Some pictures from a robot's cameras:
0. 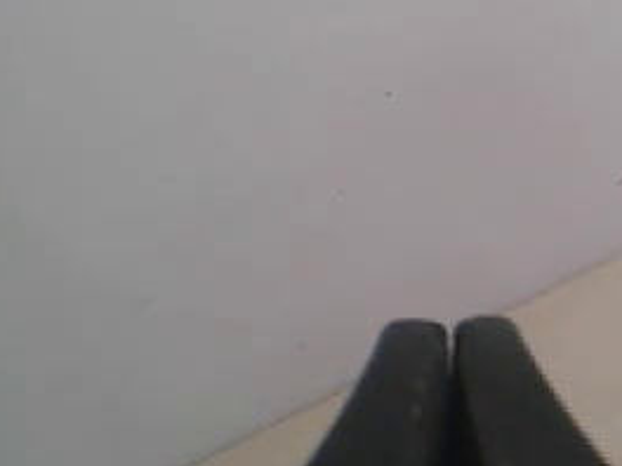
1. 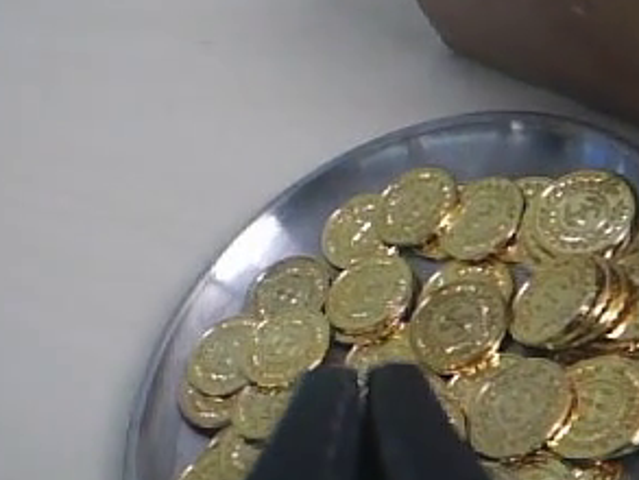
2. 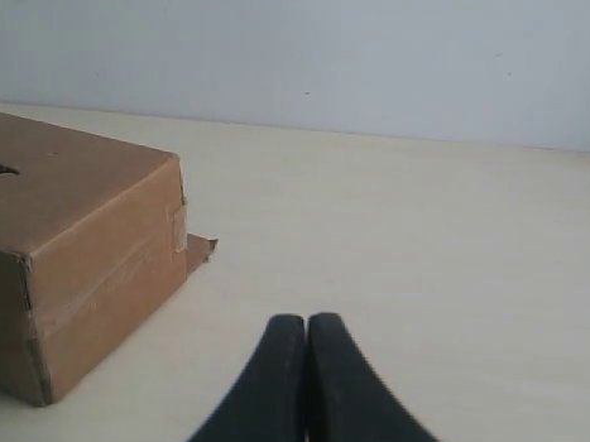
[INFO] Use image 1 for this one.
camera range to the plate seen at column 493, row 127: 404 millimetres.
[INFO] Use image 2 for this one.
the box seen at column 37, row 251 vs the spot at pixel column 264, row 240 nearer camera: The box seen at column 37, row 251.
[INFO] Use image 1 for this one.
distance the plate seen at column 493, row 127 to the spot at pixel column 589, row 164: 47 millimetres.
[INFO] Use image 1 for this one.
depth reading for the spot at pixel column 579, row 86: 388 millimetres.
